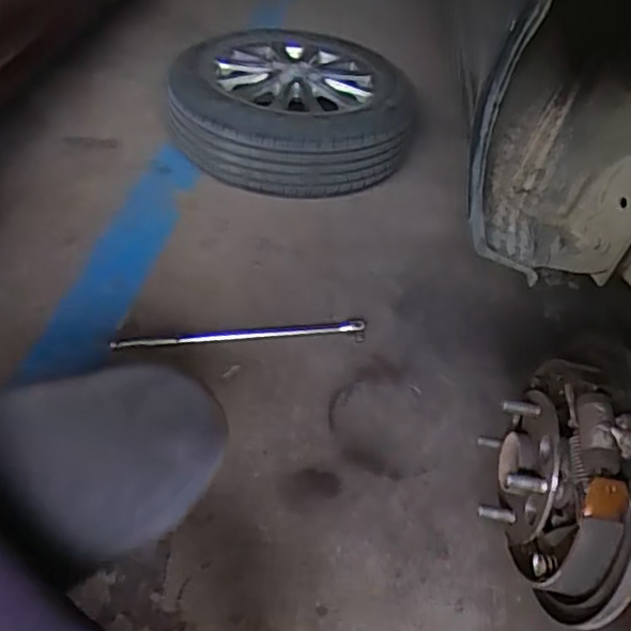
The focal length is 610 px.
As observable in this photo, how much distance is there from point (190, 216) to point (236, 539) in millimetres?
727

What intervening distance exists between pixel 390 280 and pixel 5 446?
33.51 inches

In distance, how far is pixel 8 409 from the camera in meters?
0.464

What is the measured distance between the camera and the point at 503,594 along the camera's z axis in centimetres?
78.8

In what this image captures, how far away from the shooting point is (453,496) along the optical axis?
876mm

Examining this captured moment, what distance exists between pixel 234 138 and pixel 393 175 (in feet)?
1.317

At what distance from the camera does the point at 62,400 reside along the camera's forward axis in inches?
19.16

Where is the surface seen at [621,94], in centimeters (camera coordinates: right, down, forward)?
(34.8, -25.1, 69.7)

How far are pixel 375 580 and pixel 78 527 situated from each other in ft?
1.481

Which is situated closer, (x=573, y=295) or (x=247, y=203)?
(x=573, y=295)

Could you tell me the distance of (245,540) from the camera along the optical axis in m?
0.809

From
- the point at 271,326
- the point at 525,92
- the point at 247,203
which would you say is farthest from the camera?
the point at 247,203

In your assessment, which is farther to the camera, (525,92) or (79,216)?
(79,216)

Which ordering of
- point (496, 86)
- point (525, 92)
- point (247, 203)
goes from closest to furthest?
point (496, 86) < point (525, 92) < point (247, 203)

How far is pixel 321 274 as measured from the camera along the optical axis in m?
1.290

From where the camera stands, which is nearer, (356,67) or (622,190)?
(622,190)

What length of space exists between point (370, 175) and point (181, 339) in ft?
2.069

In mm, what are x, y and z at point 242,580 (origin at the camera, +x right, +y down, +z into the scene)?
(-92, 333, 772)

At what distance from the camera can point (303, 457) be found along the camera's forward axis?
35.69 inches

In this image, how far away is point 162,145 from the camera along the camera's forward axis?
1.409 m

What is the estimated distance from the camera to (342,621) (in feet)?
2.447

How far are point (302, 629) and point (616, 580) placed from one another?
416mm

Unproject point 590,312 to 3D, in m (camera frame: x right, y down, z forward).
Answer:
(0.515, -0.005, 1.145)
